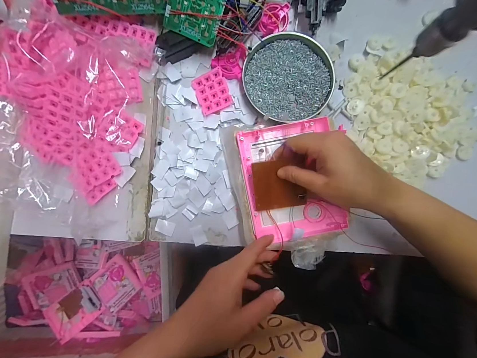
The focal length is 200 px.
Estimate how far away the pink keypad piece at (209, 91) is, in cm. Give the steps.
Edges: (204, 73), (220, 110)
Physical size ~ 6.3 cm
Size in the image = sqrt((220 - 204)**2 + (110 - 73)**2) = 40 px
Distance = focal length * physical size / size in the image = 200 * 6.3 / 40 = 31.5 cm
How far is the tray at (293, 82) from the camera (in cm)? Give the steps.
Edges: (241, 77), (334, 77)
Physical size ~ 14.4 cm
Size in the image = 334 - 241 = 93 px
Distance = focal length * physical size / size in the image = 200 * 14.4 / 93 = 31.0 cm
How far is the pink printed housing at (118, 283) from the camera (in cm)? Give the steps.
Edges: (99, 298), (132, 268)
Physical size ~ 16.2 cm
Size in the image = sqrt((132 - 99)**2 + (298 - 268)**2) = 45 px
Distance = focal length * physical size / size in the image = 200 * 16.2 / 45 = 72.0 cm
